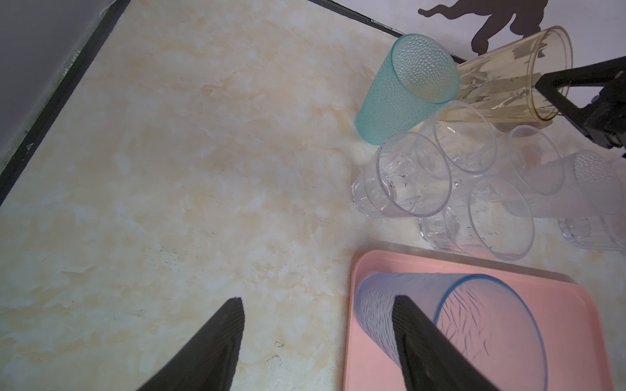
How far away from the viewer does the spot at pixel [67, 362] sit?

19.0 centimetres

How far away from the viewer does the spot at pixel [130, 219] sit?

22.7 centimetres

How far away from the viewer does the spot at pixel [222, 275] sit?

23.3 centimetres

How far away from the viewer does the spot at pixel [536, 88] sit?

24.9 centimetres

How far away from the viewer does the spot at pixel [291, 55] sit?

32.6 centimetres

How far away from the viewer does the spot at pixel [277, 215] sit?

26.3 centimetres

